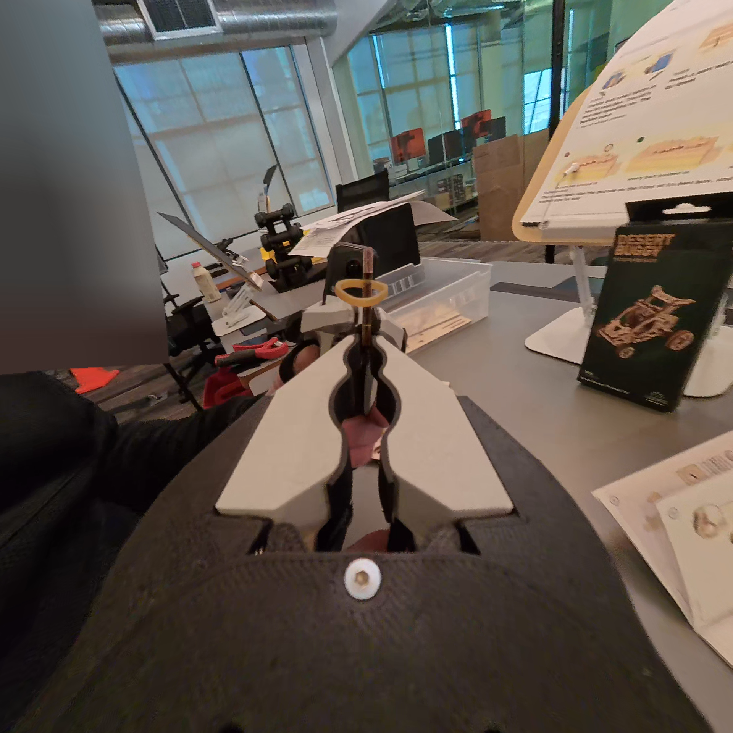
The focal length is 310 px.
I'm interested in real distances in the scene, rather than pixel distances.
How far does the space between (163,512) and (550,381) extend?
1.486ft

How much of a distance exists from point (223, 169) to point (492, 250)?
3.83 meters

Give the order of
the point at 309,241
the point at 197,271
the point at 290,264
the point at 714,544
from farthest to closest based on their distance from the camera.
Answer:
the point at 197,271 → the point at 290,264 → the point at 309,241 → the point at 714,544

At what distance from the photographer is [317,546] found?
0.30 m

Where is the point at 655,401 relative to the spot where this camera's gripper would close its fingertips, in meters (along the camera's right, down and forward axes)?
(0.304, 0.052, 0.171)

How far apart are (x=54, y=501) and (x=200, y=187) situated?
5219 millimetres

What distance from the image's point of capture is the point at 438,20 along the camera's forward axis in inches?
173.06

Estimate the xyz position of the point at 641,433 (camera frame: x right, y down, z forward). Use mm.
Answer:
(281, 68, 313)

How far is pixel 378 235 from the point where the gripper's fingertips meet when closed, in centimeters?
67.2

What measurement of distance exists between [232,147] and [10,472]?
540.6 cm

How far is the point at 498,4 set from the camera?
429.2 centimetres

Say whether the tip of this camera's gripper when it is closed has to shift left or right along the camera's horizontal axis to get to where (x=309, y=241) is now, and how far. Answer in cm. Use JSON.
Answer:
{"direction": "left", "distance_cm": 15.7}

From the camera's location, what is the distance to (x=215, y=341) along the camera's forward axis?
2.25 m

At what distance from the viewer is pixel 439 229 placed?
4.79 m

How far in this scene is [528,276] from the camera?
73.3cm

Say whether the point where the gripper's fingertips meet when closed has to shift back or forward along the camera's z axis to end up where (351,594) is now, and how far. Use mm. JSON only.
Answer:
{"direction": "back", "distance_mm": 105}

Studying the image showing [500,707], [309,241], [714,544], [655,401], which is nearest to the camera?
[500,707]

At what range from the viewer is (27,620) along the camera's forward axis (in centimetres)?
15.4

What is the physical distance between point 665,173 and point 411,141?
5.76 meters

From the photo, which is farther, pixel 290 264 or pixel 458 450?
pixel 290 264

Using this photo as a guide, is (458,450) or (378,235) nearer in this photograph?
(458,450)

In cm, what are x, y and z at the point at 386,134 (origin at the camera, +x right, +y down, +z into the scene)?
(32.2, -372.6, 494.1)

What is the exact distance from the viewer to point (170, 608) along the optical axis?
0.151 feet

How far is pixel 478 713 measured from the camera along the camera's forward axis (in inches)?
1.48

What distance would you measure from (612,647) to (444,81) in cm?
689.6

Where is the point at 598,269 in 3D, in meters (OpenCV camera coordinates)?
(0.500, -0.208, 0.662)

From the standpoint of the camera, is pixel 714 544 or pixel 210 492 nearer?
pixel 210 492
